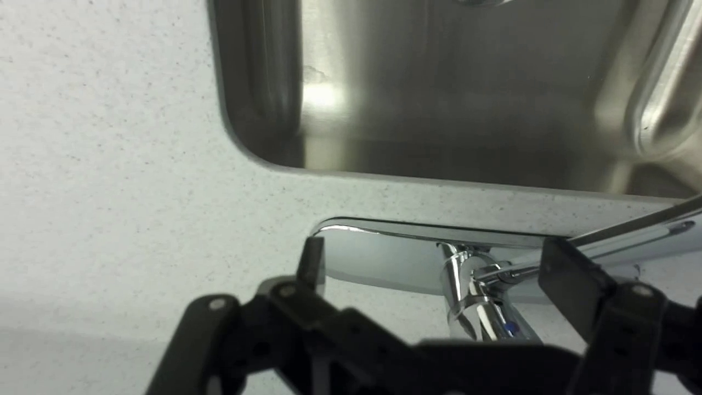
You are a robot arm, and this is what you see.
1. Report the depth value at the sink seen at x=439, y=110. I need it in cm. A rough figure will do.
42 cm.
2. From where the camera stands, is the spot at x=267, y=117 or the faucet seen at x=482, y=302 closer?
The faucet seen at x=482, y=302.
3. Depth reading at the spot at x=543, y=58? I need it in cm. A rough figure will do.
39 cm.
